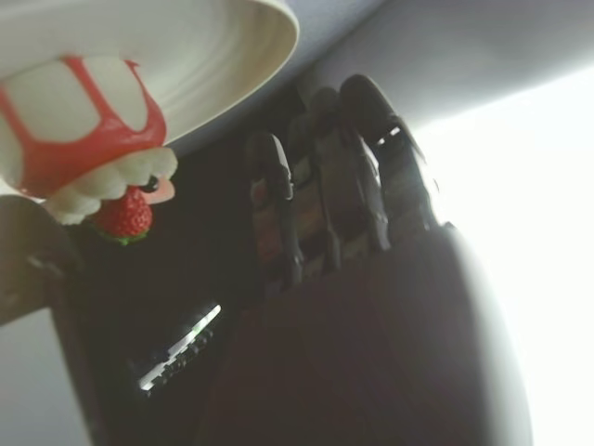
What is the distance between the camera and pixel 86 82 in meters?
0.106

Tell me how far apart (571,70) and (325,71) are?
0.264 meters

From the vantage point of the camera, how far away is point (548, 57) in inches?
7.72

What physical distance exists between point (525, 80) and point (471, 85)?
0.042m

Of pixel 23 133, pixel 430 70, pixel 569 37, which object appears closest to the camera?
pixel 23 133

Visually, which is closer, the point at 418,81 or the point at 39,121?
the point at 39,121

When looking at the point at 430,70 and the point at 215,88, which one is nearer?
the point at 215,88

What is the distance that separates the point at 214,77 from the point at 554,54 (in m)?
0.217

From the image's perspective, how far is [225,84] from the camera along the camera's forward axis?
0.191 metres

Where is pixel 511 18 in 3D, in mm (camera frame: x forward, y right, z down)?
(202, 131, -148)

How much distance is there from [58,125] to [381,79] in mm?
294

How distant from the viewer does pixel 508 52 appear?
0.214 metres

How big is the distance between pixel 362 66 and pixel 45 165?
1.019 feet

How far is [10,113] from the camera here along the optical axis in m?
0.098

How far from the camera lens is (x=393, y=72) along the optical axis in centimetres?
30.1

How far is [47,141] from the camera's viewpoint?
0.331 feet

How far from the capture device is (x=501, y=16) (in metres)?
0.206

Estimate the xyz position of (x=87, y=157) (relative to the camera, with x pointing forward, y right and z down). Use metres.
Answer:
(0.108, -0.082, -0.028)

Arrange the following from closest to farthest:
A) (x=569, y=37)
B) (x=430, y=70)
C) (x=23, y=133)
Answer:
(x=23, y=133), (x=569, y=37), (x=430, y=70)

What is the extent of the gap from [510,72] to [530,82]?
0.016 m

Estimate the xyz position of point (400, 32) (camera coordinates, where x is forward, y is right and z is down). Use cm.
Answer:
(27.4, 7.4, -18.5)

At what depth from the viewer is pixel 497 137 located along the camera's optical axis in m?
0.252

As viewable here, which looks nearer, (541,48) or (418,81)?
(541,48)
